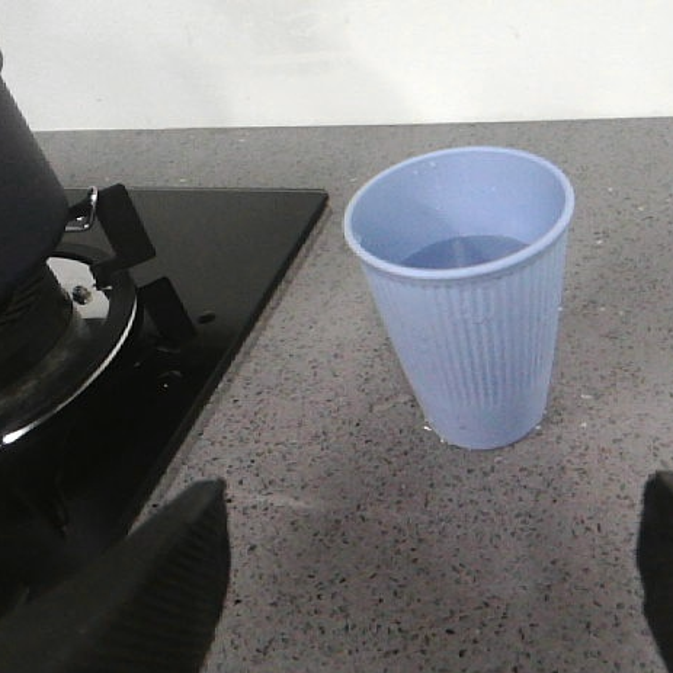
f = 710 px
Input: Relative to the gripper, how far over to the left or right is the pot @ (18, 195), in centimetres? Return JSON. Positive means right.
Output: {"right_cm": -18.7}
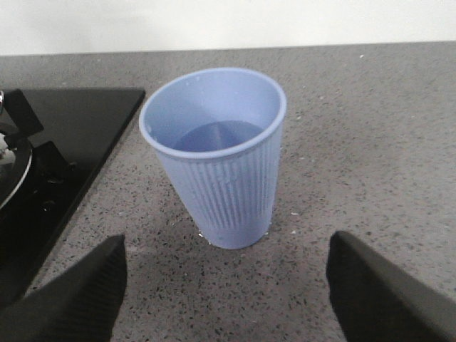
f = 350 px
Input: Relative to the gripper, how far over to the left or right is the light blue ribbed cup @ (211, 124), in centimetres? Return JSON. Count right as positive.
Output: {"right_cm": -1.1}
